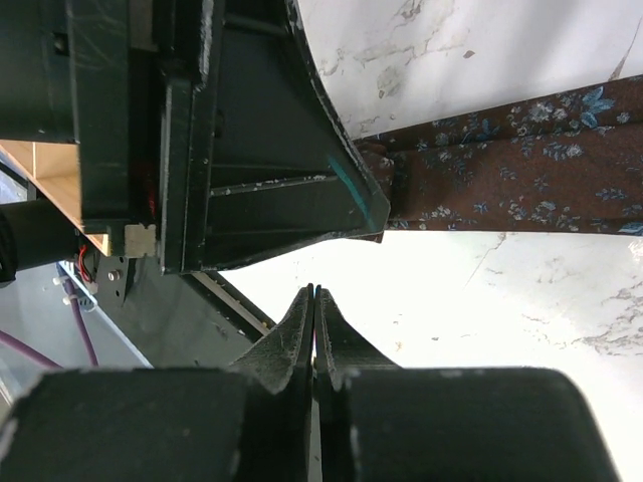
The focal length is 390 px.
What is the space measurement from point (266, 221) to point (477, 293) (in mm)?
114

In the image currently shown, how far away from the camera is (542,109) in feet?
0.486

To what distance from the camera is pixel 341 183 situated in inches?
5.18

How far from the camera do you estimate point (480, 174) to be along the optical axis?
0.524ft

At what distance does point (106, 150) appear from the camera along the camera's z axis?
0.285ft

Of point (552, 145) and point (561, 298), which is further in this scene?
point (561, 298)

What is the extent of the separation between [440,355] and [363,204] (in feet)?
0.351

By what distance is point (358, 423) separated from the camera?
0.032m

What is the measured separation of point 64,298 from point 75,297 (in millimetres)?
19

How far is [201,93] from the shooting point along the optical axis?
83 mm

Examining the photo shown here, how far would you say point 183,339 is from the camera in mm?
336

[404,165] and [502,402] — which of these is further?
[404,165]

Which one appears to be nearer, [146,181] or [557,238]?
[146,181]

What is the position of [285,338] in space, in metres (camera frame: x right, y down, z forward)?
(-0.008, 0.023, 0.095)

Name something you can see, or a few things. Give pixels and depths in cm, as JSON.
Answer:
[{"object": "strip", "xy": [522, 171], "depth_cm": 15.1}]

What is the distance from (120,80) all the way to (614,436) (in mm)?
220

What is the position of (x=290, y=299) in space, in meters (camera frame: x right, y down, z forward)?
(-0.019, 0.038, 0.257)

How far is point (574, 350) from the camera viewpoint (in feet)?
0.546
